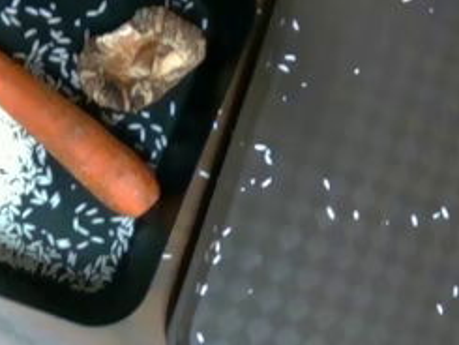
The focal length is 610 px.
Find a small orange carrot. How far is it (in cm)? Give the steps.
Pixel: (96, 156)
Opposite edges: (26, 129), (59, 93)
Apparent size = √((59 - 26)² + (129 - 93)²) = 49 px
Actual size ≈ 2.3 cm
Distance = focal length × actual size / apparent size = 610 × 2.3 / 49 = 28.6 cm
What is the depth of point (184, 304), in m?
0.323
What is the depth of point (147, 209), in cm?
29.0
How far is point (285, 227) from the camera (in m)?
0.335
